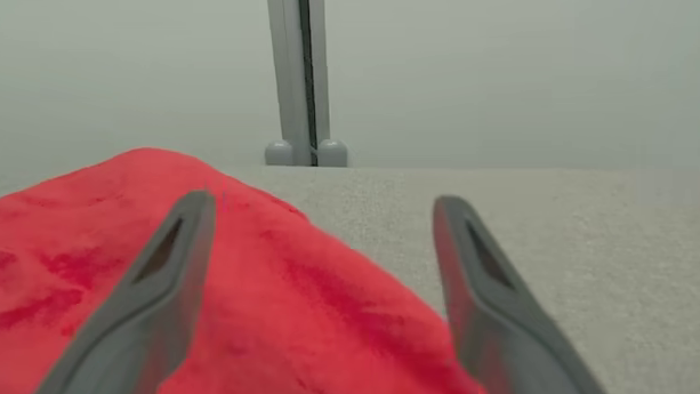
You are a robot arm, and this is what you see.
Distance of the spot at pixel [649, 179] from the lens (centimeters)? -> around 40.9cm
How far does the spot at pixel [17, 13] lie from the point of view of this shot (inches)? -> around 26.4in
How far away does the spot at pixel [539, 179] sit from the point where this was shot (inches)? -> around 16.5in
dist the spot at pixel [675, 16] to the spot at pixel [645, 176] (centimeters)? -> around 29.5cm
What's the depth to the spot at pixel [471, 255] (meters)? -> around 0.092m
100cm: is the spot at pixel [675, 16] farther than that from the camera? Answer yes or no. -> no
